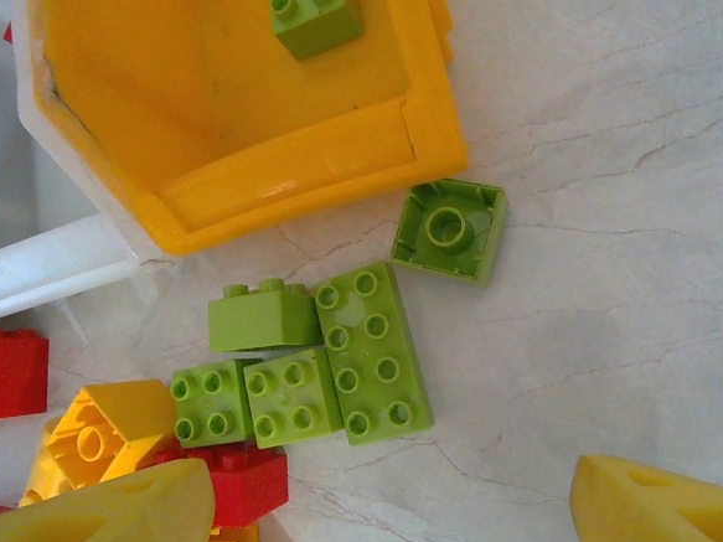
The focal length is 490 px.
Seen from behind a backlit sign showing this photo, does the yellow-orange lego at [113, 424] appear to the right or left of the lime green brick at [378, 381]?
right

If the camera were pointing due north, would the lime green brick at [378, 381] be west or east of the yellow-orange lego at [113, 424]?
east

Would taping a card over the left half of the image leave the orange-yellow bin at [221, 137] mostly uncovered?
no

